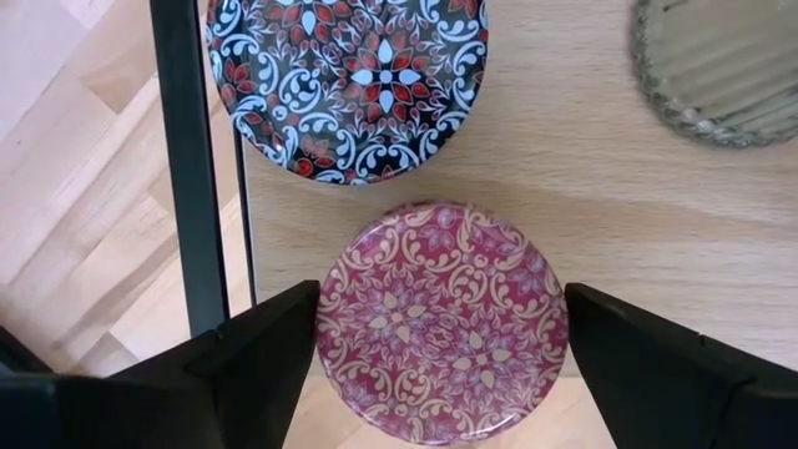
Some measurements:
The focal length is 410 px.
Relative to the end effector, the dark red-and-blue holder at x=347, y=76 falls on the left.
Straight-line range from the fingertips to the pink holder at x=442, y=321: 0.7 inches.
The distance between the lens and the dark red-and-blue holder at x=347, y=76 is 3.3 inches.
